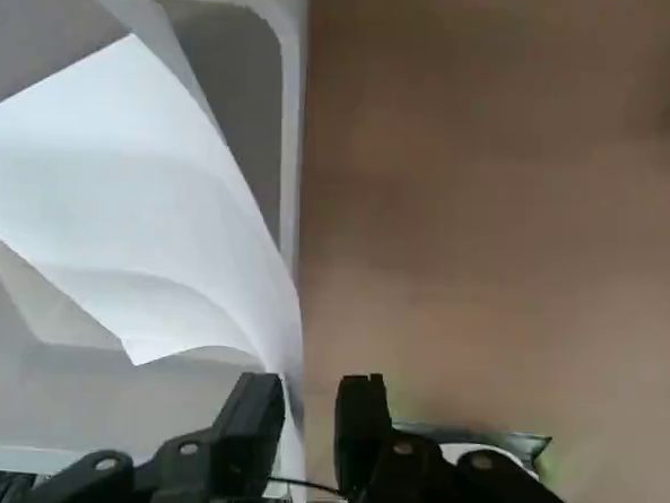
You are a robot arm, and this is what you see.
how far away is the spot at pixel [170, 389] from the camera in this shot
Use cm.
36.9 centimetres

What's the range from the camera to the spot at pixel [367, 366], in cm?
37.4 centimetres

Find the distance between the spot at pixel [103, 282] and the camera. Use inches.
12.4 inches

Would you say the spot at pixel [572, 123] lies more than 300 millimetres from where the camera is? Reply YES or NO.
NO

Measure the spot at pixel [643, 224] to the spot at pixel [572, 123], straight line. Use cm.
8.9 centimetres

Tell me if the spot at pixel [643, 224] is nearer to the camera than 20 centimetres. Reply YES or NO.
NO

